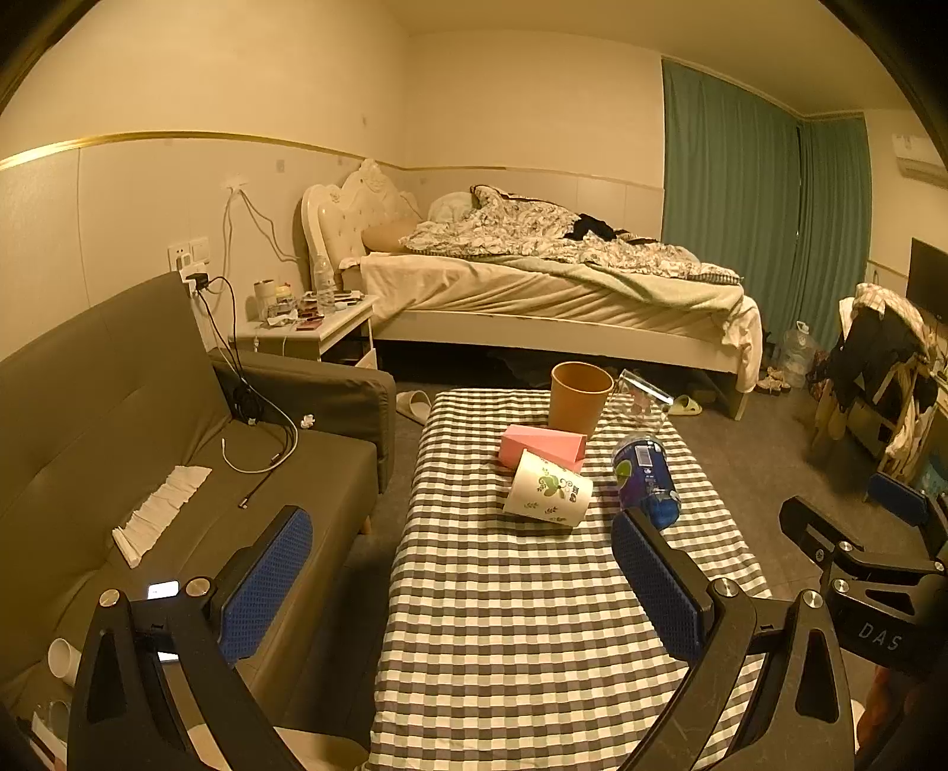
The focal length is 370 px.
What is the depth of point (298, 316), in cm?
112.6
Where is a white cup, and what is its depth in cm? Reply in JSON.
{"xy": [544, 491], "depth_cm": 34.4}
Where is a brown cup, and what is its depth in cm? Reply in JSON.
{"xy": [577, 394], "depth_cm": 45.8}
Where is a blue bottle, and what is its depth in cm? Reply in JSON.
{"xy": [640, 464], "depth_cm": 36.1}
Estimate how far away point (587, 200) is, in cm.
237.5
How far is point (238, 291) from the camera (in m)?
1.07
